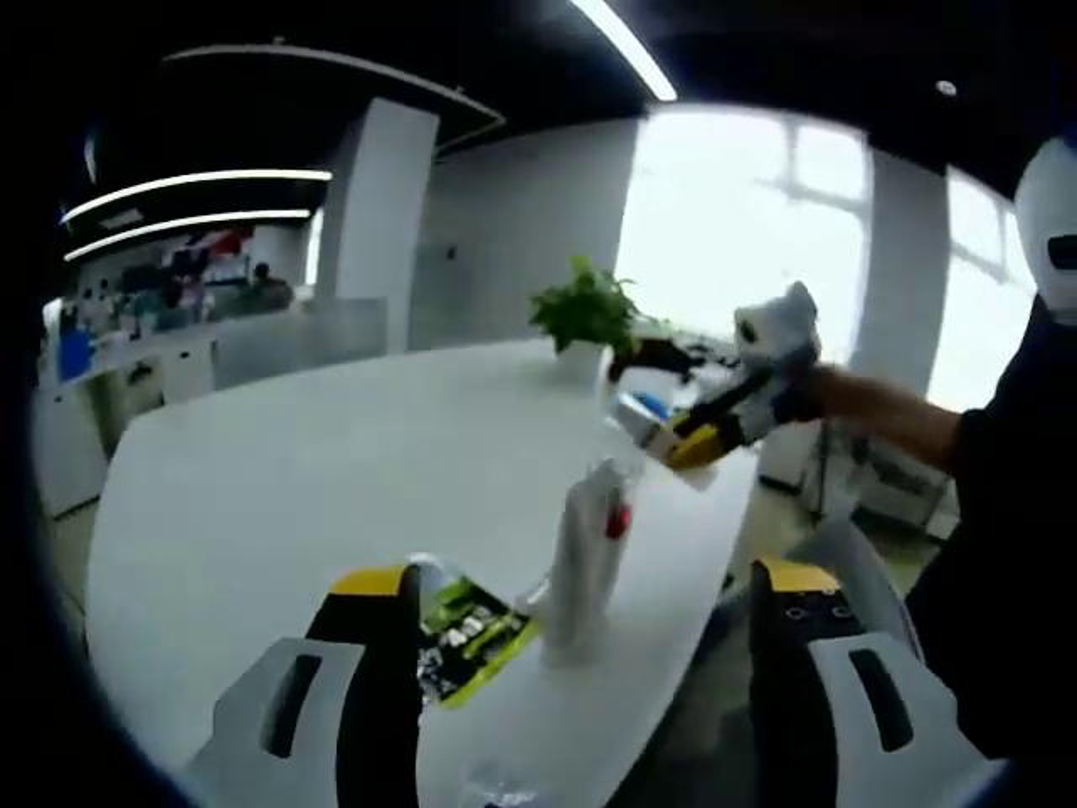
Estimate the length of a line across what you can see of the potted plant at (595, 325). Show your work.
Physical size ≈ 27.4 cm
Edge pixels: (563, 285), (618, 353)
Size in the image = sqrt((618 - 563)^2 + (353 - 285)^2) = 87 px
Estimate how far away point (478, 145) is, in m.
2.519
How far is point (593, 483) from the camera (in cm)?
20.1
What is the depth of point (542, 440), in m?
0.674
